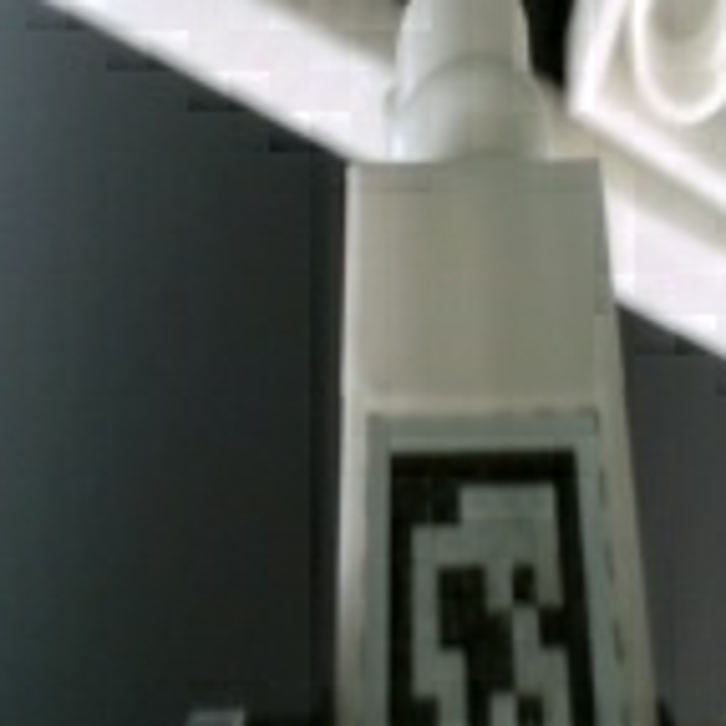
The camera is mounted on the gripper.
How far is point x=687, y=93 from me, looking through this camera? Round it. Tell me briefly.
Point x=687, y=93 sits about 23 centimeters away.
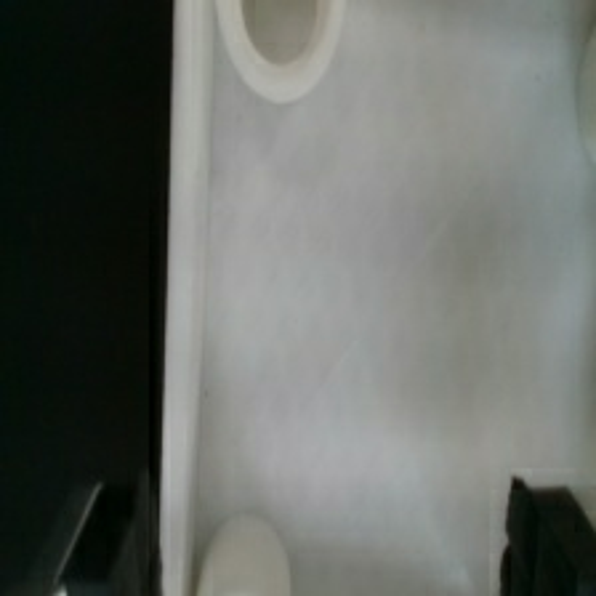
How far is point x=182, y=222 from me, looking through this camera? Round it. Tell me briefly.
Point x=182, y=222 sits about 11 centimeters away.
